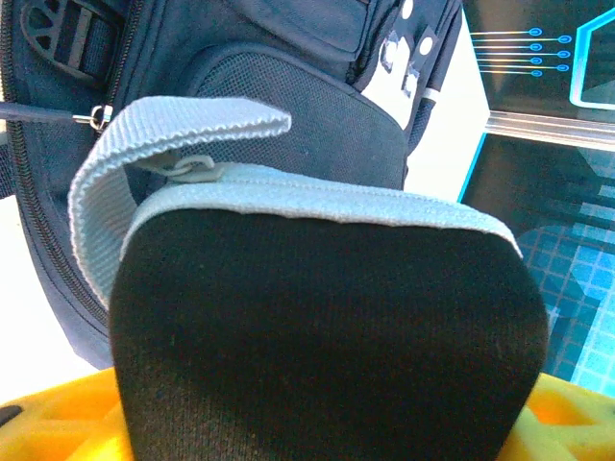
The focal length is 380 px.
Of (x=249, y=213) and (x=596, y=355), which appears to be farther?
(x=596, y=355)

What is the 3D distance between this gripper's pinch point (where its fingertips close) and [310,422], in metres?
0.04

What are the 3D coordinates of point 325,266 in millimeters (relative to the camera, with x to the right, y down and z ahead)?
(3, 5, 54)

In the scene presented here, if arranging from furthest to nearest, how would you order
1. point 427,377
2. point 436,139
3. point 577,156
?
point 577,156
point 436,139
point 427,377

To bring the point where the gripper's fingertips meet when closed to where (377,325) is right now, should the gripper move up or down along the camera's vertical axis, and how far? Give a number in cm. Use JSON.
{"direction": "up", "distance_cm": 2.1}

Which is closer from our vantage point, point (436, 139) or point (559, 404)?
point (559, 404)

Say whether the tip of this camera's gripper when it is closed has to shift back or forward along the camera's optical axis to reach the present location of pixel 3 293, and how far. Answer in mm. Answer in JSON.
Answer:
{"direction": "forward", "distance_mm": 106}

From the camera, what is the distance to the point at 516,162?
0.81m

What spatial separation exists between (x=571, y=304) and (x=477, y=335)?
831 mm

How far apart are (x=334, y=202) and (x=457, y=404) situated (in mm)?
34

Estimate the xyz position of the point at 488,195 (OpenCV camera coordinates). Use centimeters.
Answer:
(40.6, -7.7, 83.4)

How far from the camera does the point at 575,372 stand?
68.6 centimetres

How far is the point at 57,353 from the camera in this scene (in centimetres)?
23.1

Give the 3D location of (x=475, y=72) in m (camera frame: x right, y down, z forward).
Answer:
(0.296, -0.278, 0.655)

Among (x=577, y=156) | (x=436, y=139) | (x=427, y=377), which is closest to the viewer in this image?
(x=427, y=377)

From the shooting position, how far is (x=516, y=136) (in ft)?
2.67

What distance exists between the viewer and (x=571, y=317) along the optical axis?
0.71m

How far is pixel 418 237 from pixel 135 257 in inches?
1.75

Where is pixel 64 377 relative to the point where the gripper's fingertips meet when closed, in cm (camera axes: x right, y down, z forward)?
(-15.9, 6.2, 14.7)

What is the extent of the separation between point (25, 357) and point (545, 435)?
0.860 ft

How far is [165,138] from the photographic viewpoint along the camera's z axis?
69mm

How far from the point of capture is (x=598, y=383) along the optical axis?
0.67 meters

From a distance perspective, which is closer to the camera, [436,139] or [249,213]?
[249,213]

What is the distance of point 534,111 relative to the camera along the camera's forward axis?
0.77 metres

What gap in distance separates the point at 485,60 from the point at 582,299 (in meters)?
0.48

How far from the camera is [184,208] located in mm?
61
